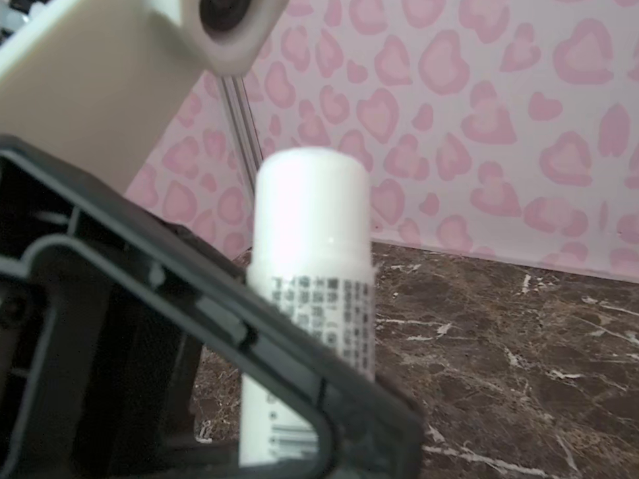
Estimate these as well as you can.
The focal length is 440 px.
The point at column 59, row 308 and the point at column 529, row 13: how much farther off is the second one (inches)? Tell me briefly.
Answer: Roughly 18 inches farther from the camera.
How far would I have to move to get from the point at column 471, row 197 to the point at column 529, row 13 in a straight line (inches)? Tell me briefly.
Answer: approx 9 inches
Is the separation between the glue stick at column 308, row 294 and the camera under 1 inch? Return a boolean.
Answer: False
Who is nearer to the camera, the point at column 78, row 259 or the point at column 471, row 197? Answer in a sentence.
Answer: It's the point at column 78, row 259.
Say the depth of the point at column 421, row 91. Measure in inches. Answer in a sentence.
Answer: That's 25 inches.
Is the point at column 373, row 48 more in the foreground than the point at column 633, row 367? Return a boolean.
Answer: False
